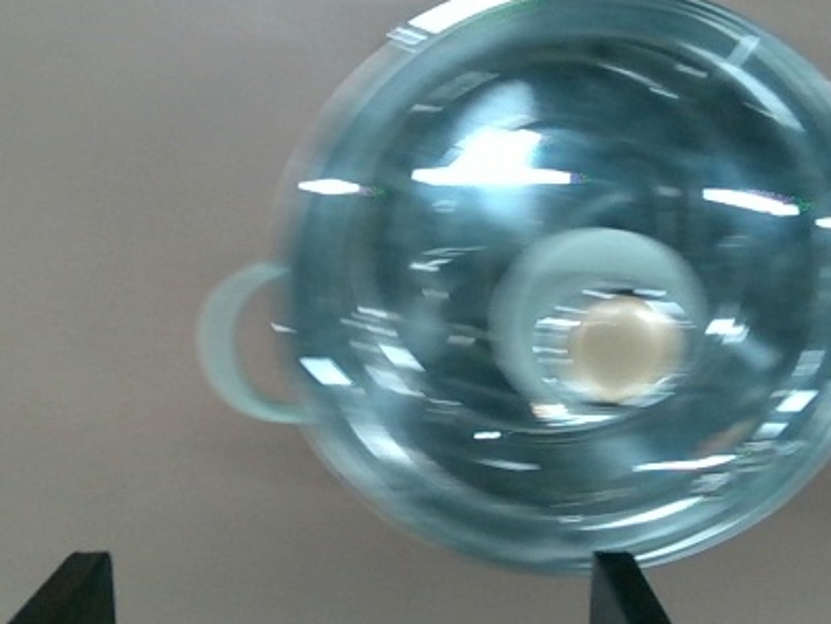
### Would turning the camera right reduce the error in centring the lidded pot at pixel 585,286?
yes

### If you cut the photo in half but wanted to keep the knob at pixel 625,345, which half would you keep, right or left?
right

